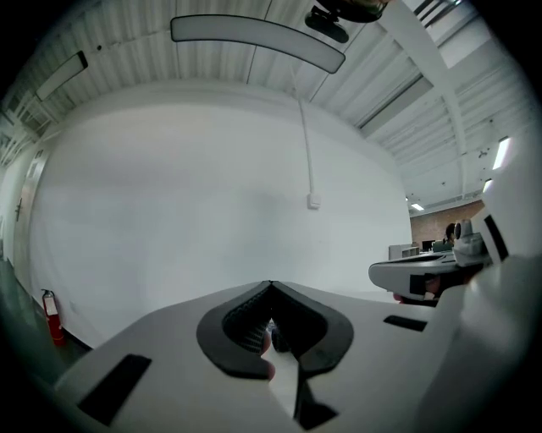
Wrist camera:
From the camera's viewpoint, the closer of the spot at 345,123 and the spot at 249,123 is the spot at 249,123.
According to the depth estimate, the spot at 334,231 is eight hundred thirty millimetres from the camera.
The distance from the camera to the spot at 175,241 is five hundred forty-three millimetres.
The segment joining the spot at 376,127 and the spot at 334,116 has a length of five hundred forty-one millimetres.
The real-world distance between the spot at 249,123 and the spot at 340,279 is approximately one thousand two hundred eighty-five millimetres.
